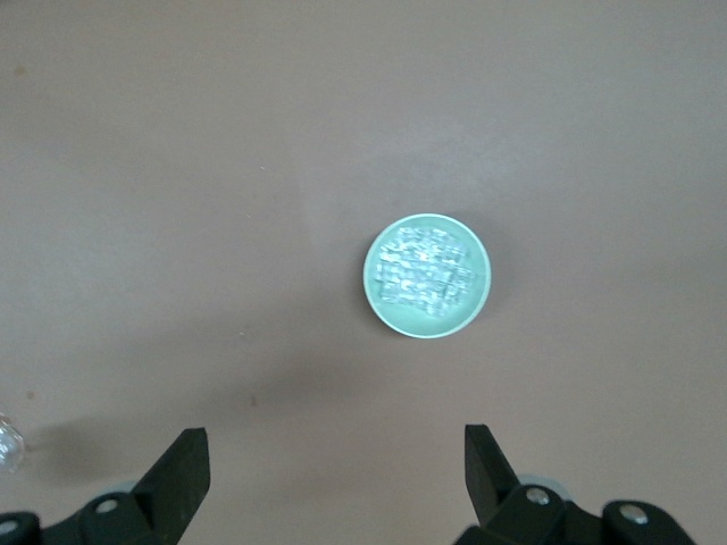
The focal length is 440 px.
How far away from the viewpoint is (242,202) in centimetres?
52.1

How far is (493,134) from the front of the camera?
508 millimetres

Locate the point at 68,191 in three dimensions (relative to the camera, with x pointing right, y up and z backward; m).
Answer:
(-0.357, 0.100, -0.523)

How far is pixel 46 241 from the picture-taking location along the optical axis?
1.737 feet

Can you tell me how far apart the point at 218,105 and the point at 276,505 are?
500 millimetres

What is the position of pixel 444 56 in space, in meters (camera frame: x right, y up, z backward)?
(0.090, 0.250, -0.500)

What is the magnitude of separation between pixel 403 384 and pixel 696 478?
389 millimetres

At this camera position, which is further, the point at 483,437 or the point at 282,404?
the point at 282,404

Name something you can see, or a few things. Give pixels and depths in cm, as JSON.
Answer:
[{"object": "pale green bowl", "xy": [379, 307], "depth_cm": 49.3}]

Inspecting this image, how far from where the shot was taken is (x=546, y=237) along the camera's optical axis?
519 millimetres

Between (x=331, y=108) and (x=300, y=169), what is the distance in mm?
79

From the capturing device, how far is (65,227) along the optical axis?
0.528 meters

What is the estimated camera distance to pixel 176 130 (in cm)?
51.3

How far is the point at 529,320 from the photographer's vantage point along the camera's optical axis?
529 mm

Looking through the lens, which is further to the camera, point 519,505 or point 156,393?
point 156,393

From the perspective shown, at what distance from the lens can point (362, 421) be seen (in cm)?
54.6

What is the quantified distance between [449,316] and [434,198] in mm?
139

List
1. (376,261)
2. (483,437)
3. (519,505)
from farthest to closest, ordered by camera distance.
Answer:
(376,261), (483,437), (519,505)
